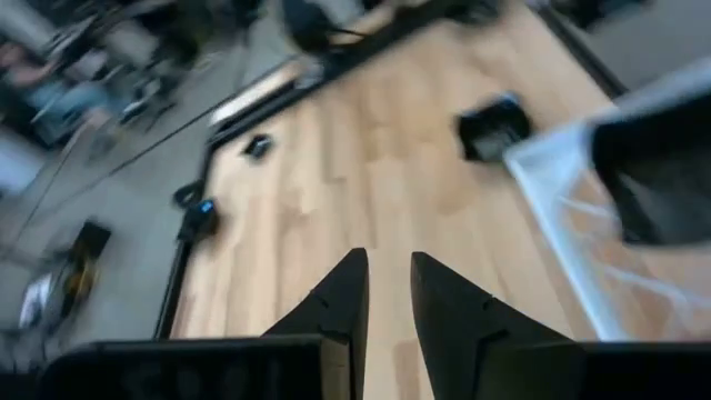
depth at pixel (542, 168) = 0.25 m.
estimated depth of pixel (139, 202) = 3.07 m.
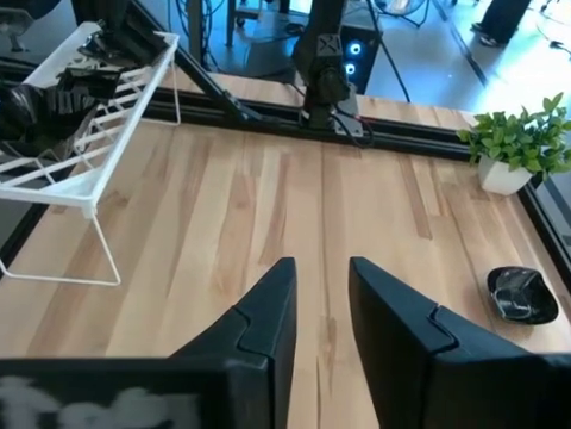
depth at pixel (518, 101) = 2.77 m.
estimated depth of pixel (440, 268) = 0.53 m.
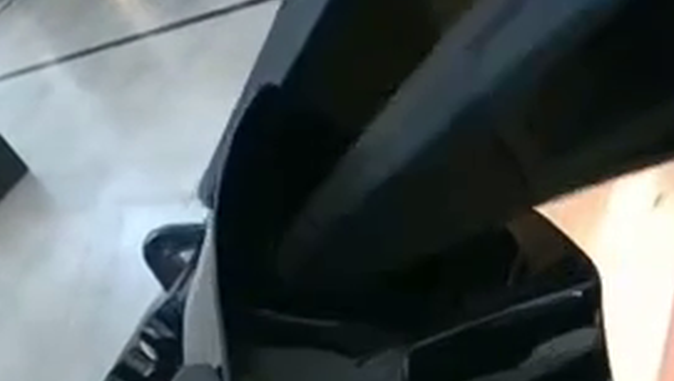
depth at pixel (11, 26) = 4.99 m.
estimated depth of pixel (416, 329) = 0.14 m.
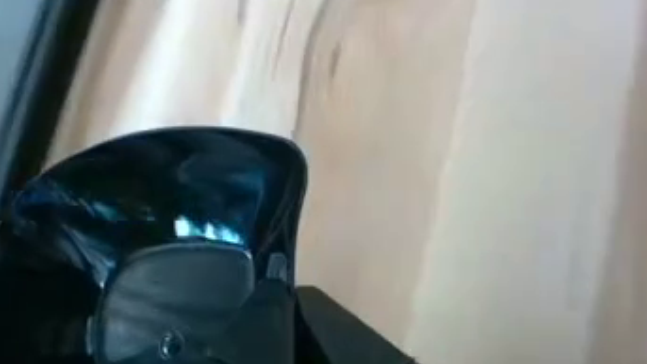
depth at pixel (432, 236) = 0.18 m.
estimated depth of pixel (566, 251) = 0.16 m.
